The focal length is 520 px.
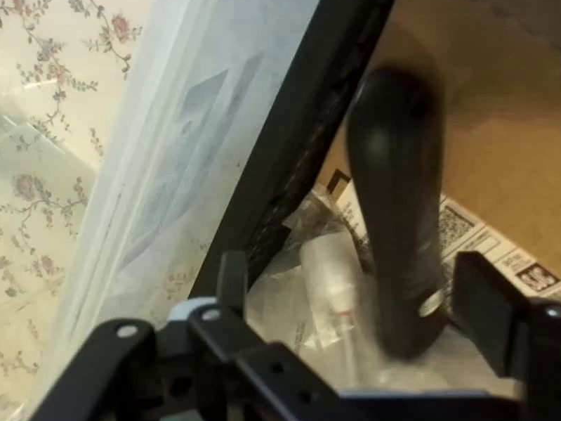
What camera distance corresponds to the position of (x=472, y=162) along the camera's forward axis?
0.855ft

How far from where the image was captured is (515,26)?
0.227 meters

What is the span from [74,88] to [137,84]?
411mm

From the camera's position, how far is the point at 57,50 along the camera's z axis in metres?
0.559

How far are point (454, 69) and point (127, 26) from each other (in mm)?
371

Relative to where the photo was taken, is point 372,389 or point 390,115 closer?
point 390,115

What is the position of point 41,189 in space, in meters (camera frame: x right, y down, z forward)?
(-0.311, -0.027, 0.660)

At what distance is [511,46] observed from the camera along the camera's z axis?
0.230 m

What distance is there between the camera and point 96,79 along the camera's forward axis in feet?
1.811

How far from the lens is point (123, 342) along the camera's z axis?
0.107 meters

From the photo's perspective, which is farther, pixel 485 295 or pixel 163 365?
pixel 485 295

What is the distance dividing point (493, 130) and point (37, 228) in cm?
62.6

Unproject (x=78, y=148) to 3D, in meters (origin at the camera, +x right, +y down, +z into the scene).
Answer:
(-0.241, -0.074, 0.605)

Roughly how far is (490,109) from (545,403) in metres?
0.186

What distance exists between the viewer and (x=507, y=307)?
0.132 m

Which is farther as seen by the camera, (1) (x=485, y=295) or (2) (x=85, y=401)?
(1) (x=485, y=295)

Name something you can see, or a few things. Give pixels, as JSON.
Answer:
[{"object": "remote", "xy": [396, 190]}]

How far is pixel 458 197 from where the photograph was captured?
282mm
